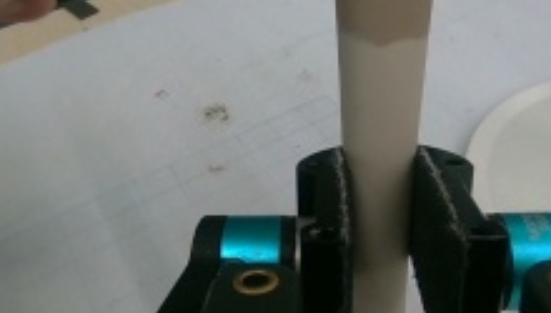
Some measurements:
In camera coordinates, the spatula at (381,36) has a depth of 7.6 cm.
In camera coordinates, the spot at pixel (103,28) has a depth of 49.3 cm.
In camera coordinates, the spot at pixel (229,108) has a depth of 39.0 cm.
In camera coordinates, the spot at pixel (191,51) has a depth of 45.0 cm.
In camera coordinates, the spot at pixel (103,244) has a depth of 31.6 cm.
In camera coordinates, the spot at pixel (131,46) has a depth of 46.7 cm.
